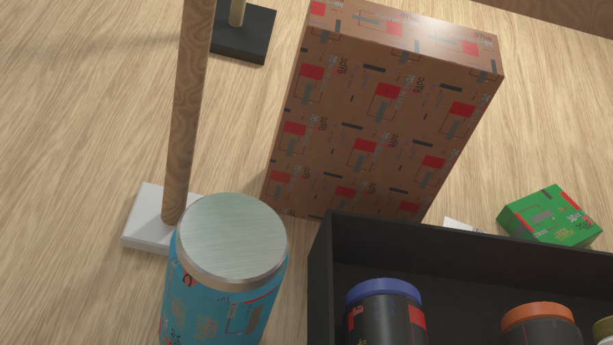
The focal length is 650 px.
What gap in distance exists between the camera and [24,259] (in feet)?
1.83

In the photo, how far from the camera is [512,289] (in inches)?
25.75

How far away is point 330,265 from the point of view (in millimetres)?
532

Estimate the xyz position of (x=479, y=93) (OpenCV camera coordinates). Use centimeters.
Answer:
(14.0, -6.4, 52.4)

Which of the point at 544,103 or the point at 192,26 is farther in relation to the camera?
the point at 544,103

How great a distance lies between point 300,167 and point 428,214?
6.99 inches

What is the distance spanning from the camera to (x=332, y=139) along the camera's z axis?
57.5cm

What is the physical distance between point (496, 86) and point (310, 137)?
6.45 inches

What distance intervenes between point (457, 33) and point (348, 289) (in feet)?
0.82

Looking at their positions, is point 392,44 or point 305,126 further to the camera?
point 305,126

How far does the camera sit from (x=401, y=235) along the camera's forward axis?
59.4 centimetres

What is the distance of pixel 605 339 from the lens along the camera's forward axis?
515mm

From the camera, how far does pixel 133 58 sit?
2.509 ft

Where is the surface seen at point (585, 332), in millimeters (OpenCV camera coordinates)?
(275, 158, 638)

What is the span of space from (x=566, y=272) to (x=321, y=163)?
266 mm

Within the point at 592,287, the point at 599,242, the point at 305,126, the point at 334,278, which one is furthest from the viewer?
the point at 599,242

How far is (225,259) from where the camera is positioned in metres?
0.43
